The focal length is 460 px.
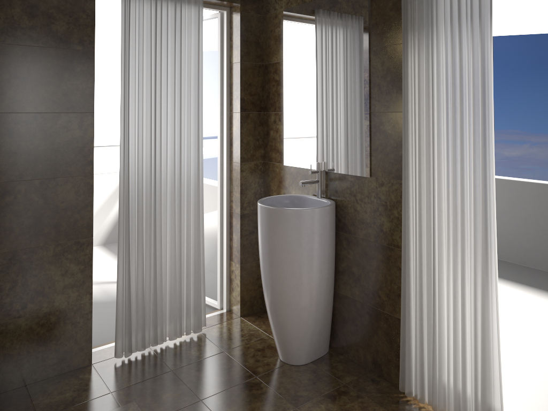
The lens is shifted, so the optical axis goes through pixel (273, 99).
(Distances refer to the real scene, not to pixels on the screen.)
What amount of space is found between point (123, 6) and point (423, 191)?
1961 mm

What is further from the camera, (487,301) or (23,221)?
(23,221)

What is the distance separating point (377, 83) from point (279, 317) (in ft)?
4.63

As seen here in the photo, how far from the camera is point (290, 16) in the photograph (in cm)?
314

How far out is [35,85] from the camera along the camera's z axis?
2.48m

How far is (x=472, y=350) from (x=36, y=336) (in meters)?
2.18

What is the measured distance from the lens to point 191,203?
300 cm

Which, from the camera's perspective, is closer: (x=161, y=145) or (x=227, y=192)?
(x=161, y=145)

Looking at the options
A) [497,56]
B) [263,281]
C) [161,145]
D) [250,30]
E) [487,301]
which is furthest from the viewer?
[497,56]

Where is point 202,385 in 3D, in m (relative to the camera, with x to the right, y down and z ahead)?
(-0.37, 1.50, 2.42)

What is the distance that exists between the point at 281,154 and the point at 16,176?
1606mm

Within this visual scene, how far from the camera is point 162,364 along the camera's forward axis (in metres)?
2.62

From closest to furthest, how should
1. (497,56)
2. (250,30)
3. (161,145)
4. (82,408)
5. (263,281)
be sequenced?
(82,408)
(263,281)
(161,145)
(250,30)
(497,56)

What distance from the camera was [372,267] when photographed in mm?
2548

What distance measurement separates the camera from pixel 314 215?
2527 millimetres

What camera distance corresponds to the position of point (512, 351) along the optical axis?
280cm

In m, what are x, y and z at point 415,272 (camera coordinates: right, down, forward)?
(0.70, 0.86, 2.28)

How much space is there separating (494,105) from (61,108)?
1512 centimetres

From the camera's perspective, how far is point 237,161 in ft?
10.8

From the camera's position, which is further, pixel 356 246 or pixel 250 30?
pixel 250 30

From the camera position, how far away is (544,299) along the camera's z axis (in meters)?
3.58

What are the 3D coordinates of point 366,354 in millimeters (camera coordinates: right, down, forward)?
(514, 1422, 2575)

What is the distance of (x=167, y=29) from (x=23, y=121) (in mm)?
978
